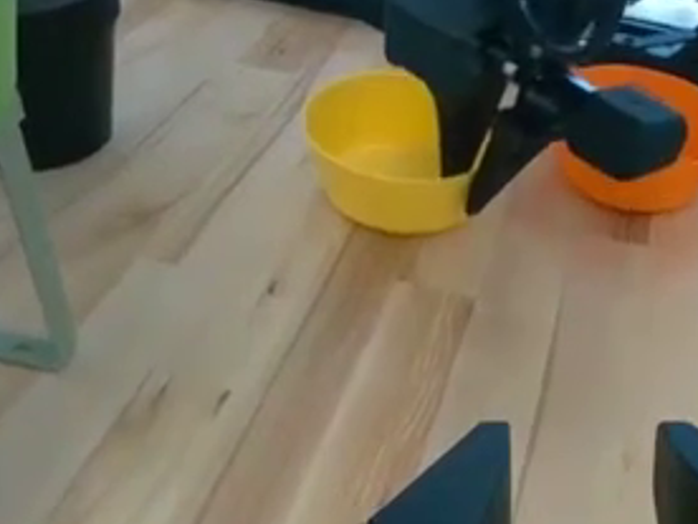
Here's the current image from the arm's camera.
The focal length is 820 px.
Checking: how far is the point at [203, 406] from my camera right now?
0.38 m

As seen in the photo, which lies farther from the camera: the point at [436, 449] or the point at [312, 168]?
the point at [312, 168]

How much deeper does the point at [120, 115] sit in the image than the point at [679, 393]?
0.19 m

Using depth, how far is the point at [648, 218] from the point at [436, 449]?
0.23 m

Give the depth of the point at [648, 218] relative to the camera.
0.49 m

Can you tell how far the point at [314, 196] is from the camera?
0.50 m

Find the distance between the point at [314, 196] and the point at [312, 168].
0.03 m

